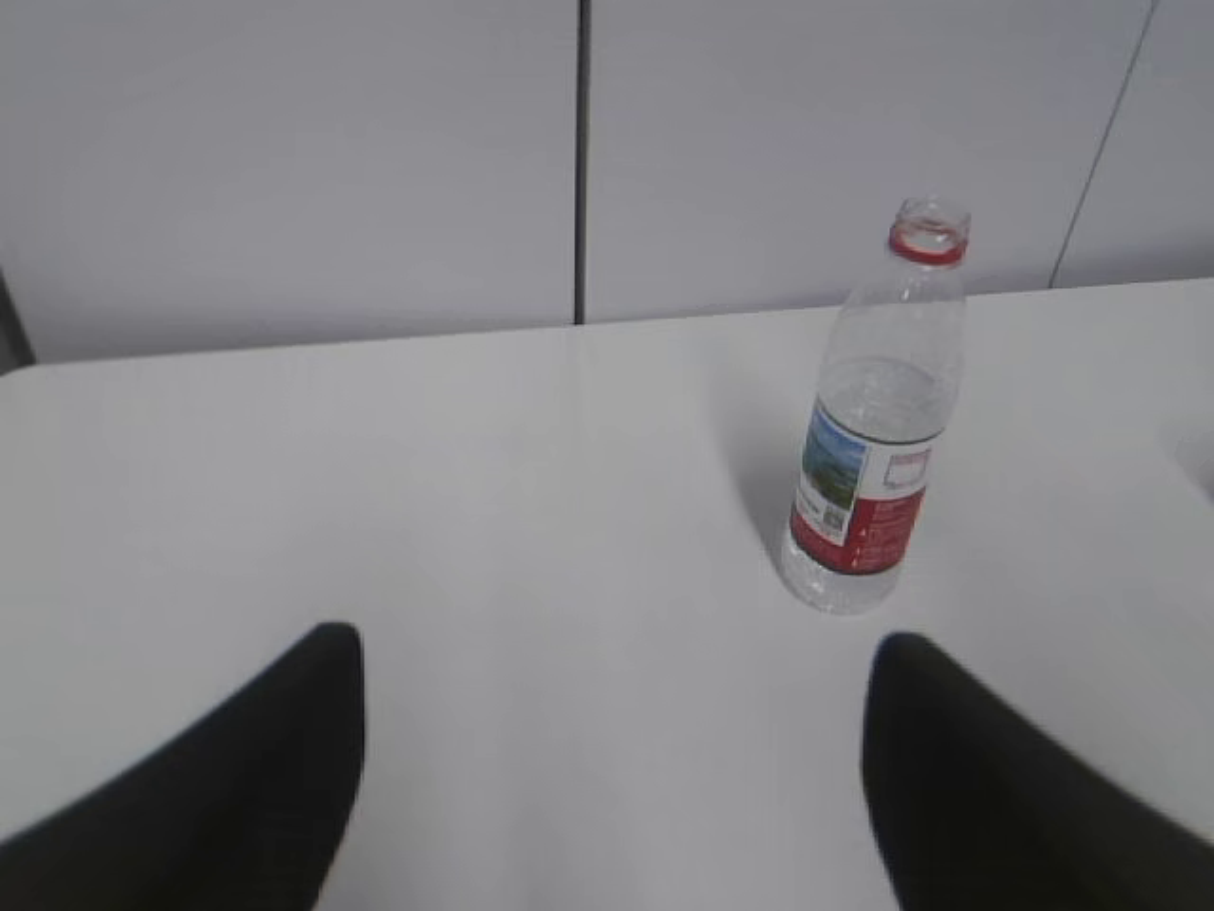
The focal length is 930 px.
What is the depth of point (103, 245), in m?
0.616
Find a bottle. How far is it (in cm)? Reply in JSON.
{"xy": [892, 365], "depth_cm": 40.2}
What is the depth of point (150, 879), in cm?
6.8
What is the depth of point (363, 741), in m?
0.119
